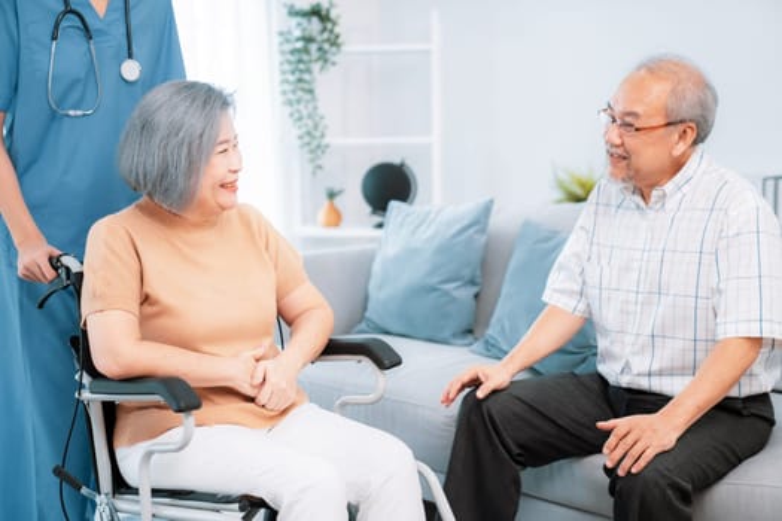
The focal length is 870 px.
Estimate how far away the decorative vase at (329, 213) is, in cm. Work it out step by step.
Opposite edges: (330, 199), (330, 227)
True size: about 12.6 cm
Size in the image = 227 - 199 = 28 px
Depth = focal length * true size / size in the image = 870 * 12.6 / 28 = 391.5 cm
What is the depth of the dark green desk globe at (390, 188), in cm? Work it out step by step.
Opposite edges: (361, 188), (417, 188)
True size: about 23.9 cm
Size in the image = 417 - 361 = 56 px
Depth = focal length * true size / size in the image = 870 * 23.9 / 56 = 371.3 cm
